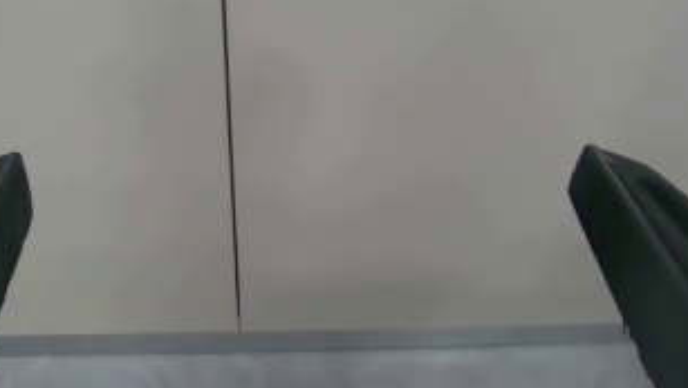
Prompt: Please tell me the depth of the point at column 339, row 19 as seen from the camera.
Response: about 50.2 cm

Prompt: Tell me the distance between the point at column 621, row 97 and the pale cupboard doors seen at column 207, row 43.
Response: about 31.3 cm

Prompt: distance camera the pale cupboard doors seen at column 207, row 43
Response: about 50.1 cm

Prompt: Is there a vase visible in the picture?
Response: No, there is no vase.

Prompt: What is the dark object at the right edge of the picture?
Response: It is a finger of the gripper.

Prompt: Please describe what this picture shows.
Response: The picture shows plain, pale panels separated by a thin dark vertical gap, with a grey strip and a lighter surface below them and dark gripper fingers at the left and right edges.

